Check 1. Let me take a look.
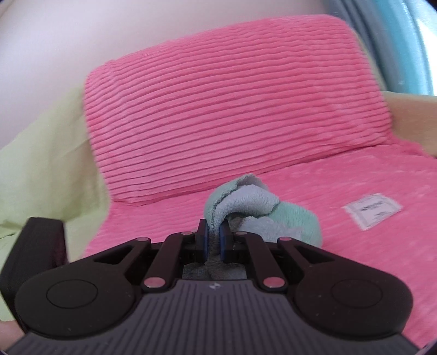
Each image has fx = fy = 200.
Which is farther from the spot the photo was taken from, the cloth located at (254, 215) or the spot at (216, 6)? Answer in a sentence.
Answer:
Checking the cloth located at (254, 215) against the spot at (216, 6), the farther from the camera turns out to be the spot at (216, 6).
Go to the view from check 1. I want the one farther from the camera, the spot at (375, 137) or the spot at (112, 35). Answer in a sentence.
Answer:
Of the pair the spot at (375, 137) and the spot at (112, 35), the one farther out is the spot at (112, 35).
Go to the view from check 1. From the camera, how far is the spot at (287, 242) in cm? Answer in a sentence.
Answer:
The spot at (287, 242) sits 8.5 centimetres from the camera.
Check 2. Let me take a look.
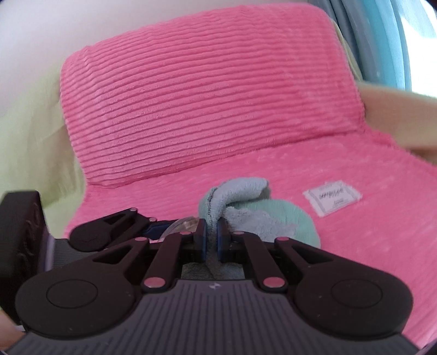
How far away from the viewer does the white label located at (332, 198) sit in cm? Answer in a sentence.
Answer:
The distance between the lens and the white label located at (332, 198) is 27.1 centimetres.
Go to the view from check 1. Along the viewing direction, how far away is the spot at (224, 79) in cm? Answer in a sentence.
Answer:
Seen from the camera, the spot at (224, 79) lies at a depth of 41.9 centimetres.
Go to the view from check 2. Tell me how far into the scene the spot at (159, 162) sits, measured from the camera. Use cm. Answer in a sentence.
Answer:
The distance between the lens and the spot at (159, 162) is 47.5 centimetres.
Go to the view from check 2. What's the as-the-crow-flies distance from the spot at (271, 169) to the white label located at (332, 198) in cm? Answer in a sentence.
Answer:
The vector from the spot at (271, 169) to the white label located at (332, 198) has a length of 14.8 centimetres.
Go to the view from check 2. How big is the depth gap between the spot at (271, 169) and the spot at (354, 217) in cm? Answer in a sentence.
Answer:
The front-to-back separation from the spot at (354, 217) back to the spot at (271, 169) is 17.3 centimetres.
